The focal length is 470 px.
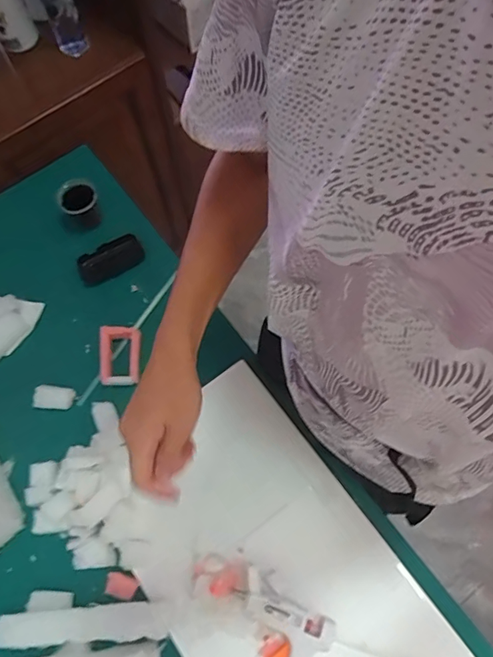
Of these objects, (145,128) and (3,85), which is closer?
(3,85)

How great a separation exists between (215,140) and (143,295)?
46.1 cm

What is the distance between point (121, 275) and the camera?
81.8cm

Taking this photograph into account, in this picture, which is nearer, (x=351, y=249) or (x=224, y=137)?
(x=351, y=249)

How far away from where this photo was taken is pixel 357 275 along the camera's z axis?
29.7cm

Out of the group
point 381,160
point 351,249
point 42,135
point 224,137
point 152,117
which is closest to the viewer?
point 381,160

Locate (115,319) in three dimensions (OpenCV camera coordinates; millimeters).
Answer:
(-219, -15, 785)

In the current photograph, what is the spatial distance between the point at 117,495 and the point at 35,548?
5.85 inches

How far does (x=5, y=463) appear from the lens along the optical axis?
0.708 meters

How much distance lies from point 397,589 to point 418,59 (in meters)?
0.653

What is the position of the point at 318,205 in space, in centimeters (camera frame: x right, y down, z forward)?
(4.2, -7.2, 27.4)

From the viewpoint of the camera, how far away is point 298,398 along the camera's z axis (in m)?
0.565

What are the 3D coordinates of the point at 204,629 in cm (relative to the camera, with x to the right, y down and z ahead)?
(-5.6, 40.3, 63.2)

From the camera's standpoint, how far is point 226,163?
1.434ft

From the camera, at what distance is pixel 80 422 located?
0.749m

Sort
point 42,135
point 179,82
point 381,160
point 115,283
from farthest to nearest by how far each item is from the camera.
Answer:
point 179,82 > point 42,135 > point 115,283 > point 381,160

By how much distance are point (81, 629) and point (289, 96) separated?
66.9 cm

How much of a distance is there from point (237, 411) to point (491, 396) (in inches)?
19.61

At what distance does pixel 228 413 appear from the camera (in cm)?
73.7

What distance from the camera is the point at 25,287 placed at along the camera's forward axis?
1.026 m

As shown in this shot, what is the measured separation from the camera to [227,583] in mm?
627

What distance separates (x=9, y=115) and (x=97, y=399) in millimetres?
664

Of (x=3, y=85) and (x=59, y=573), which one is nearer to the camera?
(x=59, y=573)
